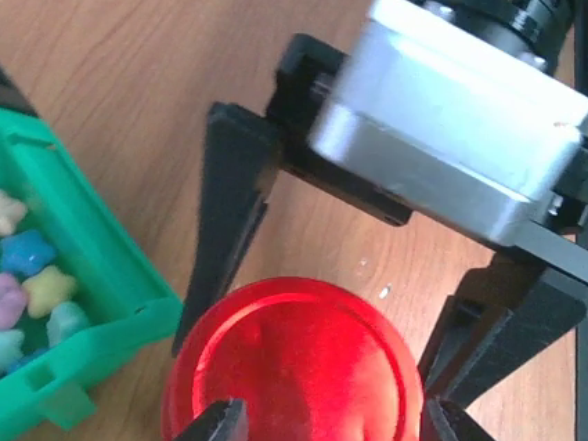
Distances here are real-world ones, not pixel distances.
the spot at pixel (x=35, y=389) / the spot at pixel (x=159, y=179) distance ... 6in
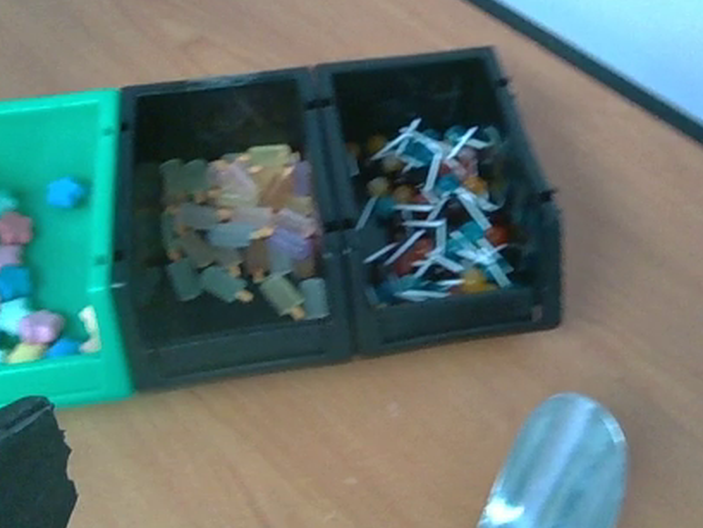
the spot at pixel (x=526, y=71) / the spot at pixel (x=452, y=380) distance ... 10in
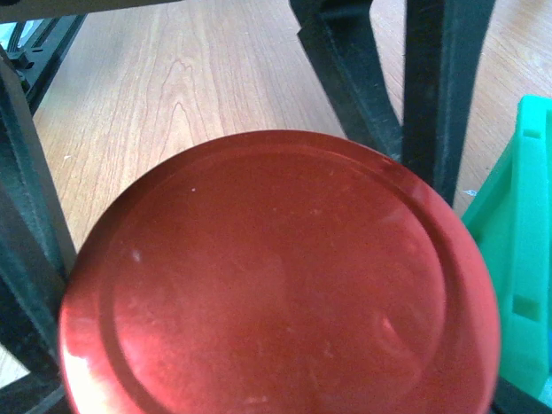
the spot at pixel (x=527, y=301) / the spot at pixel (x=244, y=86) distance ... 11in
